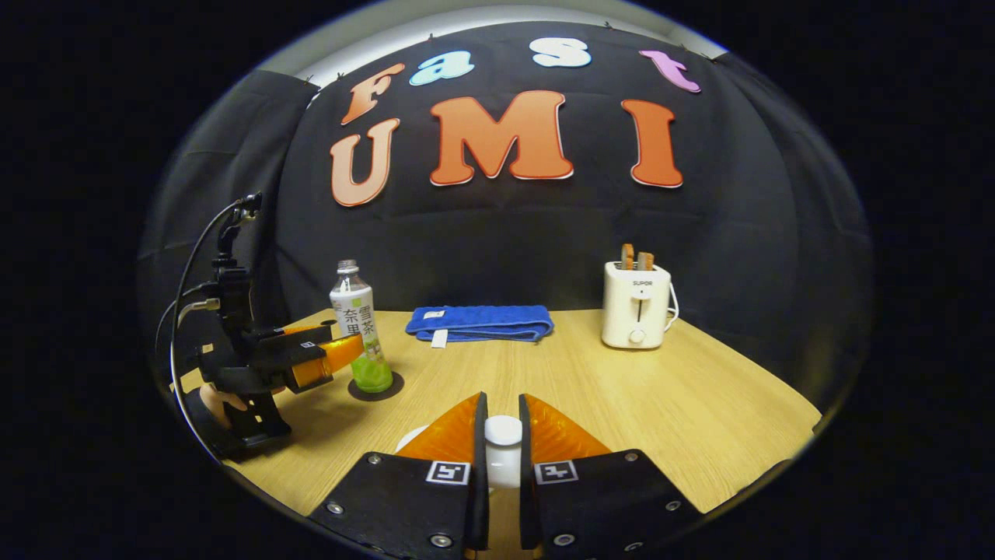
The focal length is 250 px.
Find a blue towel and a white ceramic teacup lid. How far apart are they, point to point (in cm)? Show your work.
Blue towel: pixel (482, 321), depth ≈ 56.3 cm
White ceramic teacup lid: pixel (502, 426), depth ≈ 10.9 cm
Offset across the image ≈ 3.9 cm
Depth offset = 56.3 - 10.9 = 45.4 cm
Distance = √(offset across the image² + depth offset²) = √(3.9² + 45.4²) = 45.6 cm
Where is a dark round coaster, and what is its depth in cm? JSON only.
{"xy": [392, 391], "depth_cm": 32.1}
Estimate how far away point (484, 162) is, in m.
0.592
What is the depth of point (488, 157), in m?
0.585
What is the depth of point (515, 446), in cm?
9.5
